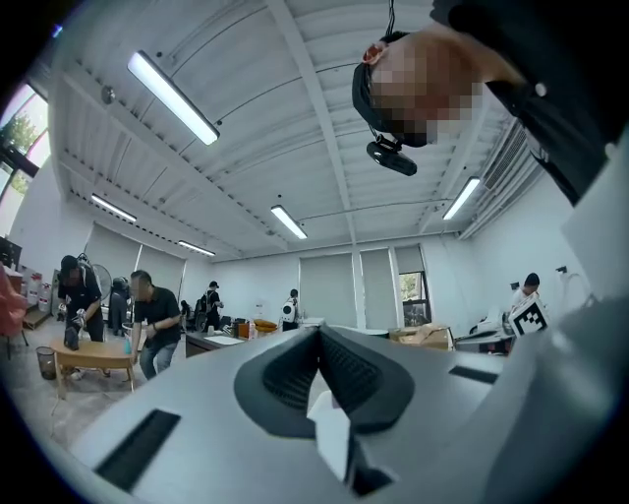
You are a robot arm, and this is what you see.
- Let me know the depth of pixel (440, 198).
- 1.99 m
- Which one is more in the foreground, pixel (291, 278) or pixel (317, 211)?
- pixel (317, 211)
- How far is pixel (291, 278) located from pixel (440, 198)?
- 3.88 m
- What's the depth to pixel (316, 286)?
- 3.99 m
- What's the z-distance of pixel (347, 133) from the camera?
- 1.37 m
